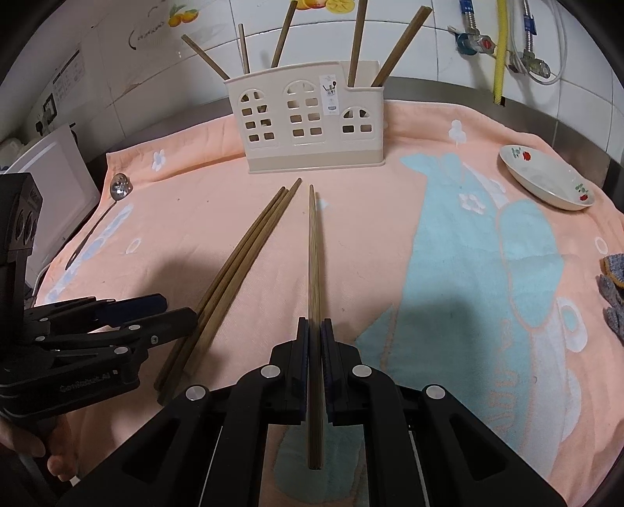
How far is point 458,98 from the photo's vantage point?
27.4 centimetres

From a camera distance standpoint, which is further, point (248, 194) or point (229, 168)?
point (229, 168)

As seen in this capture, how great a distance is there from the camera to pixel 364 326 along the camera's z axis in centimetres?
14.3

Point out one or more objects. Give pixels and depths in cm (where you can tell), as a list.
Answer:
- slotted metal spoon [121,187]: 38.4 cm
- single chopstick [314,250]: 17.8 cm
- flowered white dish [546,183]
- cream utensil holder [308,129]: 26.0 cm

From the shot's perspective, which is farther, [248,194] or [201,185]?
[201,185]

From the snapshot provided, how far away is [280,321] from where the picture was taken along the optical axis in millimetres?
153

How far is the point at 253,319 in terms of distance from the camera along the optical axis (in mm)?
155

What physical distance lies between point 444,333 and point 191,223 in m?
0.269

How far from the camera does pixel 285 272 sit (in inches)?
7.15

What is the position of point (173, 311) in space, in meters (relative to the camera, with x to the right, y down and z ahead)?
(-0.087, 0.029, 0.131)

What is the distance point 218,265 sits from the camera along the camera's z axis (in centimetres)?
19.7

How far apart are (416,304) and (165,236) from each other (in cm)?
26.6

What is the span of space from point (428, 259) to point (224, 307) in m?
0.158

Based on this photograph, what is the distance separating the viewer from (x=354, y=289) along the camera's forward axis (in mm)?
162

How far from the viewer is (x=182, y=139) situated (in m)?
0.358

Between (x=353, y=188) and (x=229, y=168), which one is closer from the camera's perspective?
(x=353, y=188)

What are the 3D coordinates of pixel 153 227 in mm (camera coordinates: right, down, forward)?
(-207, -49, 264)

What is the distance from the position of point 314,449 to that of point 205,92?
50.6 centimetres
